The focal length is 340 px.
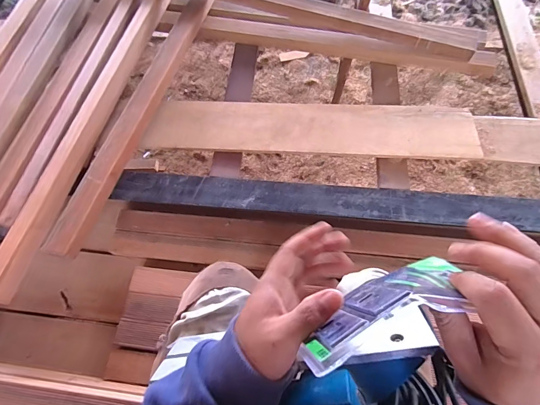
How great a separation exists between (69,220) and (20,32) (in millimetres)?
926

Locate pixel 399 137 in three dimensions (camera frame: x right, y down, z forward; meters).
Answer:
(0.391, -0.195, 1.010)

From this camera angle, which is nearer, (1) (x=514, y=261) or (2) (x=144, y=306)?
(1) (x=514, y=261)

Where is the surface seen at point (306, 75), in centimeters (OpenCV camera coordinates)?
(26.4, -92.4, 243.8)

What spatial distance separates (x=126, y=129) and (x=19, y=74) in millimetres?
531

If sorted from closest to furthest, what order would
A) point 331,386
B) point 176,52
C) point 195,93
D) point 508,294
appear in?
1. point 508,294
2. point 331,386
3. point 176,52
4. point 195,93

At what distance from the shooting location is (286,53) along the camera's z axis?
8.470ft

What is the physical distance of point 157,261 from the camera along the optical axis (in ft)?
3.239

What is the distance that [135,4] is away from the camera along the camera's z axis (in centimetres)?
123.3

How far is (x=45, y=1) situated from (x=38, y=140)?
0.717 meters

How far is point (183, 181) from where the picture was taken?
1.023 metres

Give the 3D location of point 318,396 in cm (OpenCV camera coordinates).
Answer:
(4.2, 16.6, 28.7)

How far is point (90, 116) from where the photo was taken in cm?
101.5

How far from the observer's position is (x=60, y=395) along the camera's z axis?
0.762 m

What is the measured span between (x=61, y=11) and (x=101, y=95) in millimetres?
560

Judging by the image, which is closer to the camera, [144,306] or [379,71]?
[144,306]

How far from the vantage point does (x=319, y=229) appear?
31.0 cm

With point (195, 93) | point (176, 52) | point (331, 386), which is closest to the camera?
point (331, 386)

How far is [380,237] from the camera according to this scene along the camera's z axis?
1012 mm

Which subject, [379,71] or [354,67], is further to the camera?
[354,67]

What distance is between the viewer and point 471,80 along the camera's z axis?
7.926 ft

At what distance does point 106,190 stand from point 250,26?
883 millimetres

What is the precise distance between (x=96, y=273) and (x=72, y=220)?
0.751 ft
